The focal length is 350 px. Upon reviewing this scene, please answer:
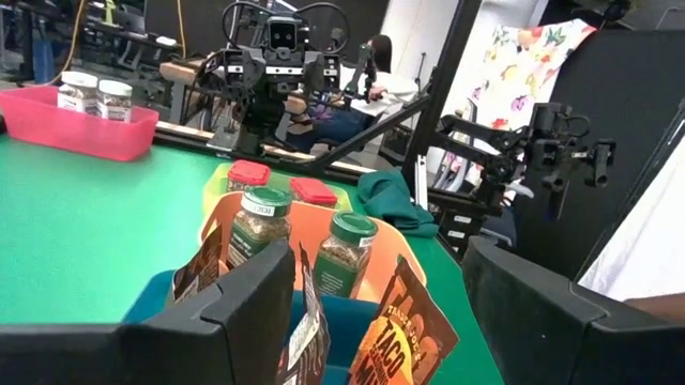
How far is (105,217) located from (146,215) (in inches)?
1.65

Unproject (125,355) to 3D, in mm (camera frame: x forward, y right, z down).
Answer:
(36, -23, 17)

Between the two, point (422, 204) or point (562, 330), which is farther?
point (422, 204)

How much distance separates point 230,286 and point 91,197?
1.517ft

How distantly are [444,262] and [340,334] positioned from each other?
1.036 feet

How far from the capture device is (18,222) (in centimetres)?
34.6

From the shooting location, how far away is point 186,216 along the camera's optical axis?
45.3 centimetres

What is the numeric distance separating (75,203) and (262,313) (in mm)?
449

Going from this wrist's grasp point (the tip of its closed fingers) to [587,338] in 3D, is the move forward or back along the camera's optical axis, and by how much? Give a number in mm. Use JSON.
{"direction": "back", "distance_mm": 53}

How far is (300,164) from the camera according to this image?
2.585 feet

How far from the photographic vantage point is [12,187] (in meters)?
0.40

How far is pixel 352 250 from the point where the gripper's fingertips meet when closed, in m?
0.23

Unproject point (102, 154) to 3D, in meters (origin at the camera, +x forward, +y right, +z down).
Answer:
(0.558, -0.396, -0.067)

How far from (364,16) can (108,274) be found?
11.940 feet

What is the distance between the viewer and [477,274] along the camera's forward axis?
0.09 meters

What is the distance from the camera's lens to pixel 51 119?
0.54 m

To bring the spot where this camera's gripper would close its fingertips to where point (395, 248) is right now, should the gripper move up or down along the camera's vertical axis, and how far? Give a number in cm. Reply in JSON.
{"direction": "down", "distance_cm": 4.3}

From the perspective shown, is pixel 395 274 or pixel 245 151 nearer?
pixel 395 274

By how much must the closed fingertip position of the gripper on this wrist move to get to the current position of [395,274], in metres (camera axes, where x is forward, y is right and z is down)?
(0.130, 0.024, 0.035)

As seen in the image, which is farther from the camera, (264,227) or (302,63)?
(302,63)

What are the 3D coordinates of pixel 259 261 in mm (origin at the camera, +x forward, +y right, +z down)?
(85, -21, 16)

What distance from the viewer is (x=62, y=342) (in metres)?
0.04

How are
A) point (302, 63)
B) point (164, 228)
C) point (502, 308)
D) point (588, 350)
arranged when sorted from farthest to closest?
point (302, 63)
point (164, 228)
point (502, 308)
point (588, 350)

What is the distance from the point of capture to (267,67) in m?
0.56

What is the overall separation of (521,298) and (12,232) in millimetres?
442

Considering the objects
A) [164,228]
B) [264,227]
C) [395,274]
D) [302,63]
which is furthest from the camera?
[302,63]

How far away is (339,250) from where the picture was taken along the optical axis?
337 mm
